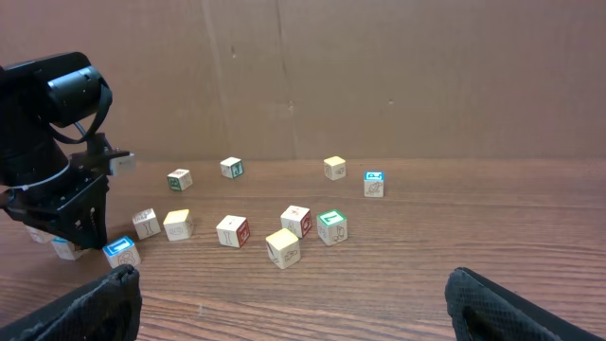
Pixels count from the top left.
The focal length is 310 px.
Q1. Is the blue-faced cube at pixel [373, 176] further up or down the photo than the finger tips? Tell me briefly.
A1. In the photo, the blue-faced cube at pixel [373, 176] appears further up.

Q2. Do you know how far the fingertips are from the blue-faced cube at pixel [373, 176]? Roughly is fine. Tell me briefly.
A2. 402 mm away.

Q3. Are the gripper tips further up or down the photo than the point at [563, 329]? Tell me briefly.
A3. In the photo, the gripper tips appear further up.

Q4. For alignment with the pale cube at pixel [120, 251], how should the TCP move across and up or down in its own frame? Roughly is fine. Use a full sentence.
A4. It's 221 mm left and 175 mm down in the gripper's frame.

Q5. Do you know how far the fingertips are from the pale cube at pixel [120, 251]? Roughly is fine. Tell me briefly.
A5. 359 mm away.

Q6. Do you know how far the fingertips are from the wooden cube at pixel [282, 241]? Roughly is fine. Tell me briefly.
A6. 273 mm away.

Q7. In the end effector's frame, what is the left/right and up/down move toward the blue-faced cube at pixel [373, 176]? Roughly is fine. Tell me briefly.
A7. You'd move 112 mm right and 138 mm down.

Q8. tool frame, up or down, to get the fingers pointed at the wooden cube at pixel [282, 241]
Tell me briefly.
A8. Move down.

